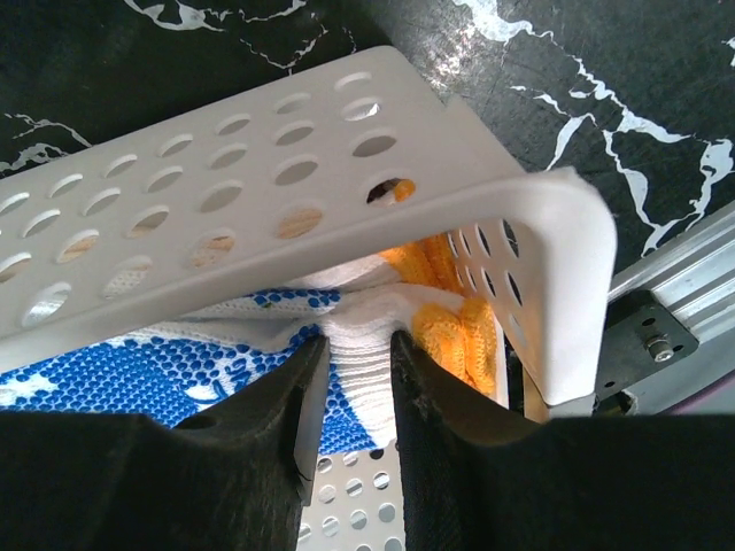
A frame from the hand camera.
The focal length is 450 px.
what depth is the spot at x=681, y=45 at
Roughly 0.130 metres
How much distance separates the camera from the spot at x=146, y=132?
Roughly 0.117 metres
Is the spot at x=324, y=328 nearer than 0.19 metres to the camera or not? (yes/no)
Yes
Say whether the spot at x=309, y=234 is located less than 0.07 metres from the camera that shot this. (yes/no)
Yes
Tell me the distance from the camera to the spot at x=289, y=83.
Roughly 0.114 metres
Could you work out the distance between the spot at x=324, y=328 and the spot at x=681, y=45?
Roughly 0.133 metres
